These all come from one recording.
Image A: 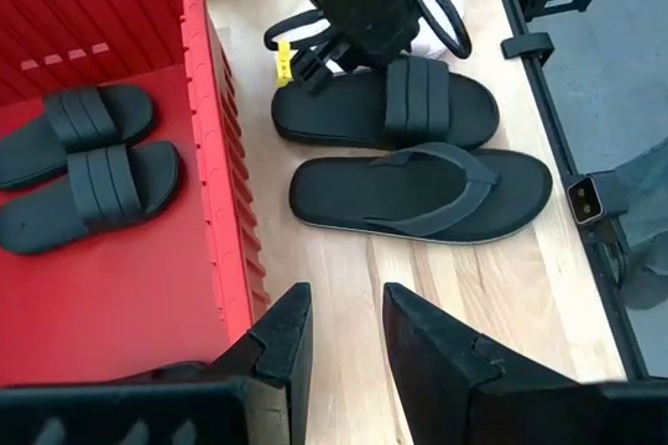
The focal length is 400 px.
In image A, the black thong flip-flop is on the right.
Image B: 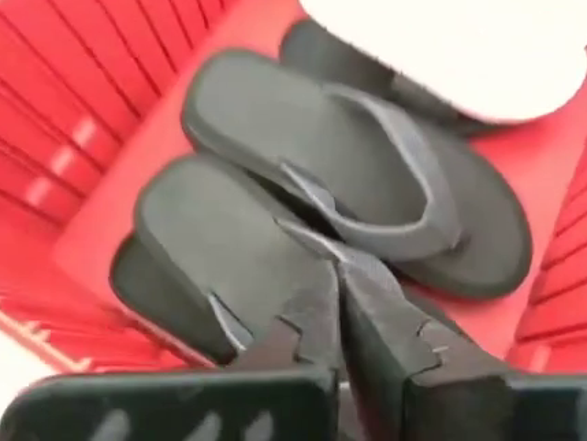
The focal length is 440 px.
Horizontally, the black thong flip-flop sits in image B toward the right.
